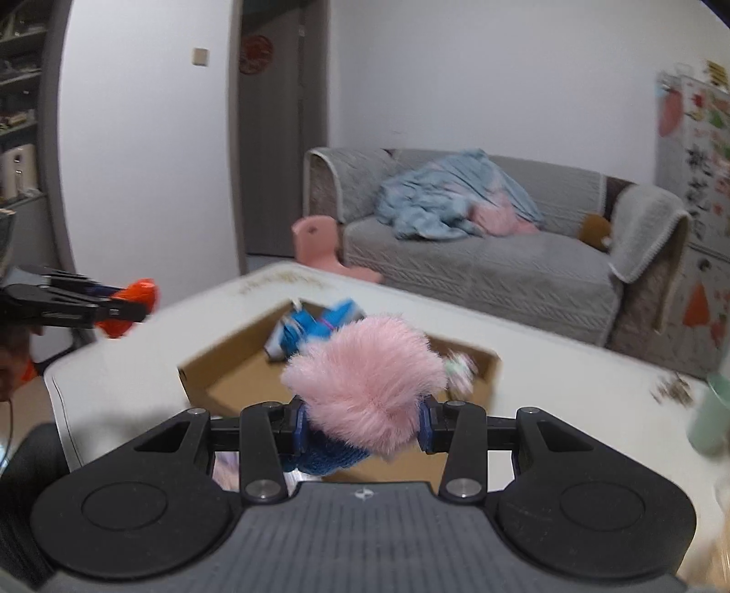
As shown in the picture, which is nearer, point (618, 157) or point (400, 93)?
point (618, 157)

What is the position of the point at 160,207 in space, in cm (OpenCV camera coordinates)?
(-78.3, -42.5, 108.9)

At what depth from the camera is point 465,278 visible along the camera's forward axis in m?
1.095

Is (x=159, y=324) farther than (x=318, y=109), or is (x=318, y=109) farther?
(x=318, y=109)

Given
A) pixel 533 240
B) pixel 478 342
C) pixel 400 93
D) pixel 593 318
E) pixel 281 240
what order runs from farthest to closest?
pixel 281 240, pixel 400 93, pixel 533 240, pixel 593 318, pixel 478 342

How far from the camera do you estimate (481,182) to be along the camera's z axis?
1293 mm

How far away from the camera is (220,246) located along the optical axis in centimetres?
137.7

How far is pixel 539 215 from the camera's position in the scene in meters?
1.288

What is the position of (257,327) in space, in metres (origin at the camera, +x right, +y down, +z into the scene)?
(-0.137, 0.011, 0.418)

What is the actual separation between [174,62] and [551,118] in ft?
5.284

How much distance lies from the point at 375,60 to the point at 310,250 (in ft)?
3.891

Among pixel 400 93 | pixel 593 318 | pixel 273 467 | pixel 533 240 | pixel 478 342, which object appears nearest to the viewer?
pixel 273 467

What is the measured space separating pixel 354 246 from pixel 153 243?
0.789 m

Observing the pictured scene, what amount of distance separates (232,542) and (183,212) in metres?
1.416

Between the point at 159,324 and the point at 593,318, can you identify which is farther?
the point at 593,318

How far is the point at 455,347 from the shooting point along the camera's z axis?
1.229 feet

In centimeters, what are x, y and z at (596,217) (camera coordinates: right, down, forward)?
(93.6, -41.1, 111.8)

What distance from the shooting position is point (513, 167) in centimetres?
131.7

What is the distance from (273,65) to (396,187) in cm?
120.1

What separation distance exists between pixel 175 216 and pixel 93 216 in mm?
358

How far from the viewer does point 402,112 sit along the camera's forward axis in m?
1.534

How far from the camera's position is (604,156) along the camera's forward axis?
1.110 meters

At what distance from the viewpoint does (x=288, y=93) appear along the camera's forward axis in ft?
5.383
